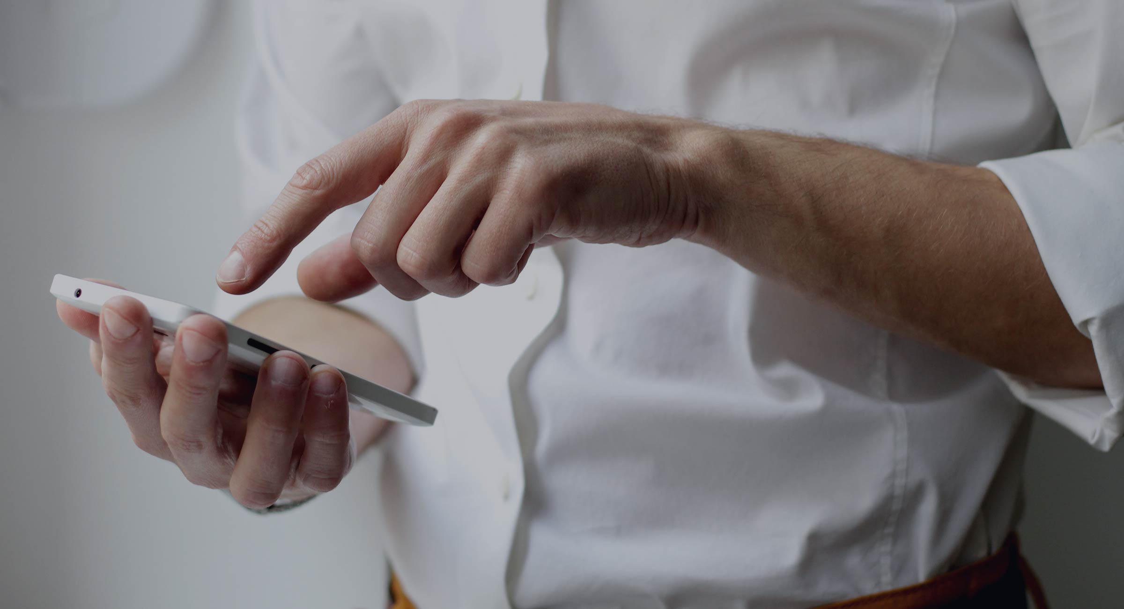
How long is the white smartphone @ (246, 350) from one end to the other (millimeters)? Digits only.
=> 132
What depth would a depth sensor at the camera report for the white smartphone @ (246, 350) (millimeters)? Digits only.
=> 305
